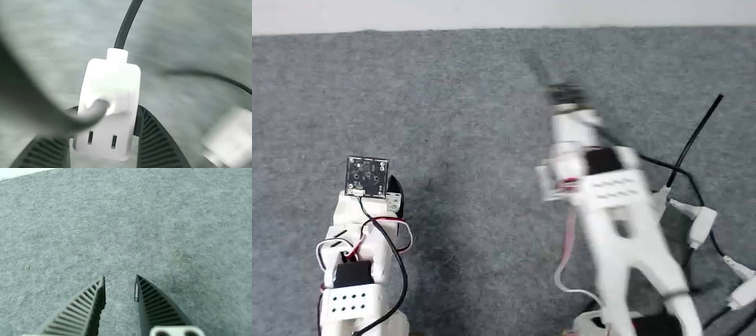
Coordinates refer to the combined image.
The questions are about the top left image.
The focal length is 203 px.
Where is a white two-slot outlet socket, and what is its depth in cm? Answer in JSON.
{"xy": [112, 84], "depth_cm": 11.0}
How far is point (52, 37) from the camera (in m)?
0.189
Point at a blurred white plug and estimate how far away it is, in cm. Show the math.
Location: (228, 144)
Opposite edges: (229, 110), (229, 167)
Size in the image = 167 - 110 = 57 px
Real size ≈ 5.2 cm
Depth = focal length · real size / size in the image = 203 · 5.2 / 57 = 18.5 cm
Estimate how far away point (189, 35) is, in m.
0.189
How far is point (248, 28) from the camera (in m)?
0.187
